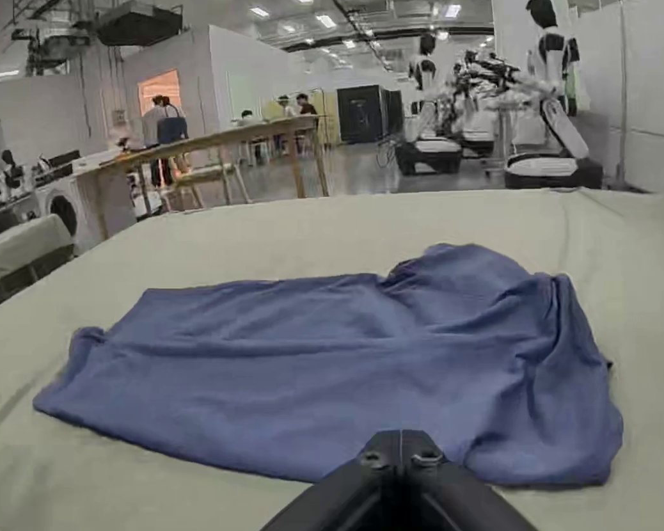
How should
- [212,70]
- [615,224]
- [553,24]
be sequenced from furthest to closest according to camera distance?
1. [212,70]
2. [553,24]
3. [615,224]

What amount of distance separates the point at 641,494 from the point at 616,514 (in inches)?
1.10

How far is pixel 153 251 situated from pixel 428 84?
132.51 inches

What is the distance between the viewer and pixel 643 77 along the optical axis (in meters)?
1.912

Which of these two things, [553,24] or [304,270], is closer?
[304,270]

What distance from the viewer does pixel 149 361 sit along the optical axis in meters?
0.410

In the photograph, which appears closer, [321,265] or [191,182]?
[321,265]

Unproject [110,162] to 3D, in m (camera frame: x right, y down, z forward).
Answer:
(-1.541, -0.700, 2.175)

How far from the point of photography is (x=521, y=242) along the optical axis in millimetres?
593

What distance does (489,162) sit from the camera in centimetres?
394.0

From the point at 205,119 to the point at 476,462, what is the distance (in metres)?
7.646

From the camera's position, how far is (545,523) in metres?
0.163

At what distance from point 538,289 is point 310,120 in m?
1.832

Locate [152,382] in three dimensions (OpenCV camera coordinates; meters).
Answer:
(-0.207, 0.127, 0.371)

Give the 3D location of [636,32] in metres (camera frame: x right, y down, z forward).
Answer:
(2.365, -2.011, 1.841)

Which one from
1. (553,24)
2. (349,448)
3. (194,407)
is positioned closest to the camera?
(349,448)

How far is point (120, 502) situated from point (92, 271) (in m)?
0.818

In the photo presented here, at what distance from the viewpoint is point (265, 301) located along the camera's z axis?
51.1 centimetres

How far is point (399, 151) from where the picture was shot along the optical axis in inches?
145.84

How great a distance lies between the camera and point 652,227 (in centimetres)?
56.7

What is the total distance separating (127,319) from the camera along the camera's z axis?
52.7 cm

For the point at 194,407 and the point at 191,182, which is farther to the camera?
the point at 191,182

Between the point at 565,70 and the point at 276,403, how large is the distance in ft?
8.544
